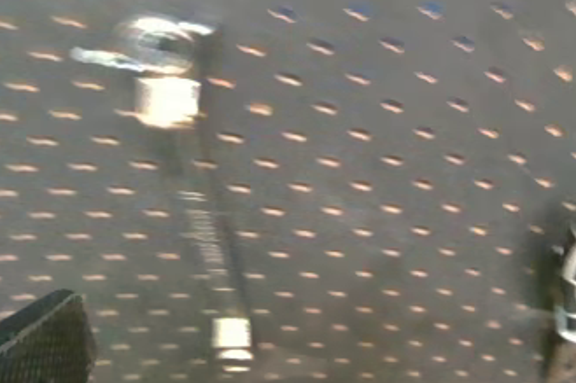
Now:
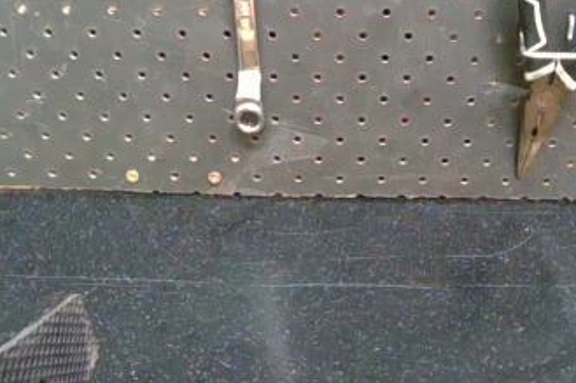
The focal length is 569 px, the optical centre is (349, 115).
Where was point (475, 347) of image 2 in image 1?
out of view
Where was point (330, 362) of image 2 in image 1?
out of view
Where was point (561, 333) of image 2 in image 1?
out of view
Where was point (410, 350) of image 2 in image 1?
out of view
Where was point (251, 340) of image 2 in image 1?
out of view
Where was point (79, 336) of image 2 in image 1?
on the gripper
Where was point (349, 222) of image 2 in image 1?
out of view
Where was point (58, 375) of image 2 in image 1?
on the gripper
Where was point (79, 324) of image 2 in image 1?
on the gripper
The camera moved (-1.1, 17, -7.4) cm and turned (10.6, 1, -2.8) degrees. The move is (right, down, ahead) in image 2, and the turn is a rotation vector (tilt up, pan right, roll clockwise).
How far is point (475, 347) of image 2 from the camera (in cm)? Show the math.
Same point in image 1: out of view, so can't triangulate
Depth by eye ≈ 26.6 cm
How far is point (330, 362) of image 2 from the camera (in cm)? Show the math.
Same point in image 1: out of view, so can't triangulate
Depth by eye ≈ 26.0 cm
